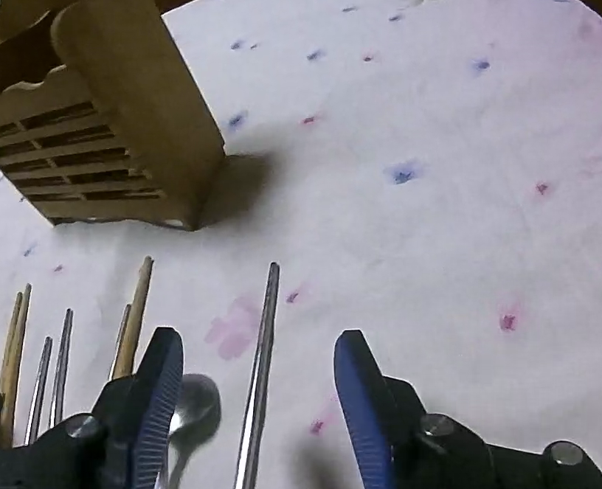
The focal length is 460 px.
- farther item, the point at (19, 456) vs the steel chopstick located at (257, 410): the steel chopstick located at (257, 410)
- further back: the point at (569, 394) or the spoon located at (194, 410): the spoon located at (194, 410)
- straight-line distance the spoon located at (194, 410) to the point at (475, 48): 25.9 cm
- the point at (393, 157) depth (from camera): 22.3 cm
